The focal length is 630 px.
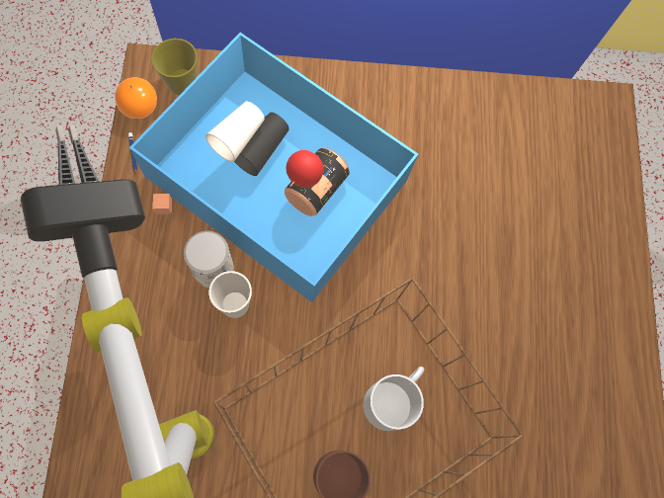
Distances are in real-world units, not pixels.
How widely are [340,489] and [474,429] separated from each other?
25.1cm

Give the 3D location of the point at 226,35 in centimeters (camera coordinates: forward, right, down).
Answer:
(155.9, -26.2, -53.2)

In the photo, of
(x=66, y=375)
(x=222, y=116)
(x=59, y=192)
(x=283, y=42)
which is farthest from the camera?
(x=283, y=42)

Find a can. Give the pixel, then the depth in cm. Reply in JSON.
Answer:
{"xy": [323, 188], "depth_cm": 112.8}

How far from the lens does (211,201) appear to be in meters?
1.18

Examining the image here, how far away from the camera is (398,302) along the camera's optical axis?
114.0 centimetres

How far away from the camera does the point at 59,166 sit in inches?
33.46

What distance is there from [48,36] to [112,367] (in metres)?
1.80

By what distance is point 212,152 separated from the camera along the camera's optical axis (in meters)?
1.21

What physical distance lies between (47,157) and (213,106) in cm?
103.5

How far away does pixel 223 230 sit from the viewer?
112.2 centimetres

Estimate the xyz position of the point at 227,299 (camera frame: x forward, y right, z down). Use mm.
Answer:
(1121, -186, 91)

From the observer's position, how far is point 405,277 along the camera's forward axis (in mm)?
1160

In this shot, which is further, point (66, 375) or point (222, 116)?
point (222, 116)

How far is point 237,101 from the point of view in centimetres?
124.4

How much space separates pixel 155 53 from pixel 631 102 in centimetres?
95.3

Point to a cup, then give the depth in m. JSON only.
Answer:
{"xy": [235, 131], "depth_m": 1.088}

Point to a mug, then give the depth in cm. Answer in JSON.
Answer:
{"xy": [394, 401], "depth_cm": 108.7}

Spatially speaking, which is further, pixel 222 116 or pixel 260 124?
pixel 222 116

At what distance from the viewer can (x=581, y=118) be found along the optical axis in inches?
50.58
